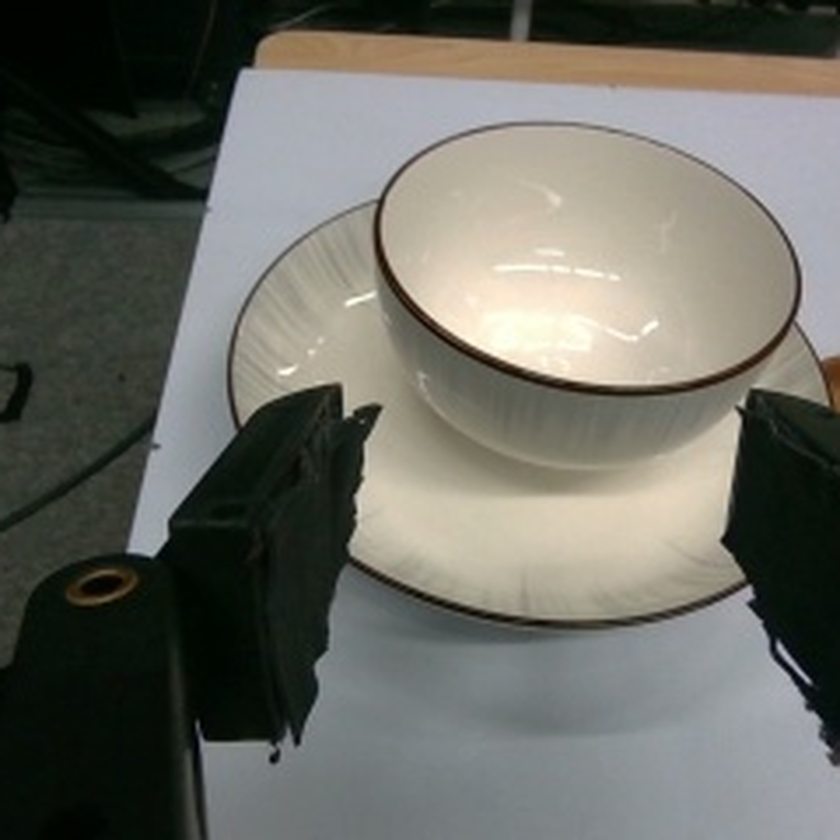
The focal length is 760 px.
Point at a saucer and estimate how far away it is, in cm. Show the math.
Position in the image: (526, 544)
Endpoints: (243, 315), (721, 593)
Size in the image = sqrt((721 - 243)**2 + (593 - 315)**2) = 553 px
Real size ~ 15.6 cm
Distance from the camera = focal length * real size / size in the image = 760 * 15.6 / 553 = 21.4 cm
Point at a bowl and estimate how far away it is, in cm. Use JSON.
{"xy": [589, 281], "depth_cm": 25.3}
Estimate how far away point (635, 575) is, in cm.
20.4
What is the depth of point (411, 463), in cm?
22.9
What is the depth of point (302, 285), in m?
0.250
